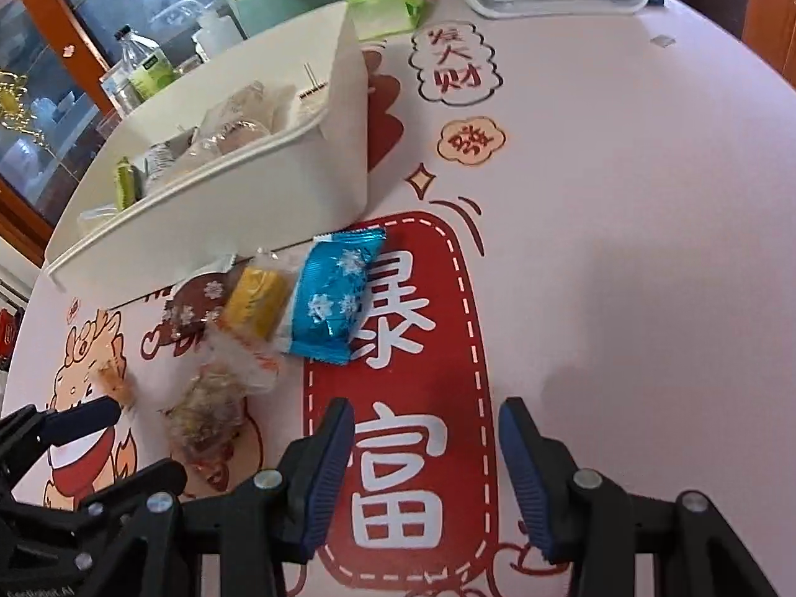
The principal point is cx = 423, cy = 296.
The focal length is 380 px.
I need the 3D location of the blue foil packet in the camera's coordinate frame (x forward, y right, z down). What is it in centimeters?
19.3, -5.0, -0.9
